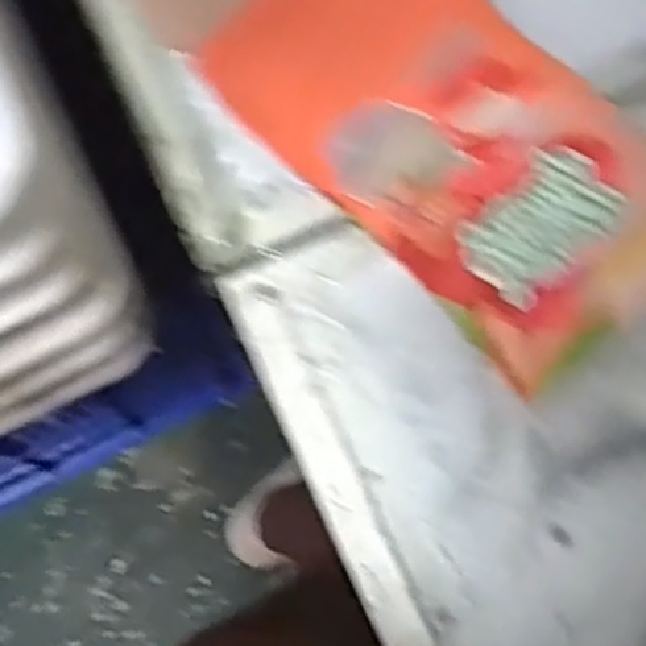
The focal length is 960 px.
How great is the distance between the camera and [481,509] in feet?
1.784

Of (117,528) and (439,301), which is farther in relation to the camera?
(117,528)

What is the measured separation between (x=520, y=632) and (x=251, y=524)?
0.614 meters

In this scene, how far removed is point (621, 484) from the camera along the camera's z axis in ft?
1.769

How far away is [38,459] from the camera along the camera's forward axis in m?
1.103

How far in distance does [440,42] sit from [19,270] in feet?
0.977

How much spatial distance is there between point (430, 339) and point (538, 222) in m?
0.093

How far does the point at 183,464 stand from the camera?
4.075ft

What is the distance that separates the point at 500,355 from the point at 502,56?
7.84 inches

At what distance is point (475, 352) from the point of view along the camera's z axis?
1.819 ft

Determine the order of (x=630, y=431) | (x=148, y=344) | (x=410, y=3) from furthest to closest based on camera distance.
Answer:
1. (x=148, y=344)
2. (x=410, y=3)
3. (x=630, y=431)

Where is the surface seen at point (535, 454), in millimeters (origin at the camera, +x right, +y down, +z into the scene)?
(122, 75, 546)

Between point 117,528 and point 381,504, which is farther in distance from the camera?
point 117,528

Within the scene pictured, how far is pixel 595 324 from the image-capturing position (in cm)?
55.3

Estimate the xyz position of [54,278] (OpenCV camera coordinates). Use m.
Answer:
(-0.157, -0.026, 0.564)

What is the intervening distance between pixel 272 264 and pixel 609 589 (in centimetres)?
27.0

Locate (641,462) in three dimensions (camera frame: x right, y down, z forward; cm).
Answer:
(18.1, 7.9, 54.1)

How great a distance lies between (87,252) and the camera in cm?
57.3

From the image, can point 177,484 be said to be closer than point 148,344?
No

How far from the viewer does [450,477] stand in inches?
21.59

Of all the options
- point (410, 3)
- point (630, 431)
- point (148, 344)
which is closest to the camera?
point (630, 431)

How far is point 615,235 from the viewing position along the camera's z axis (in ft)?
1.836

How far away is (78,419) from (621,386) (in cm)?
69.2
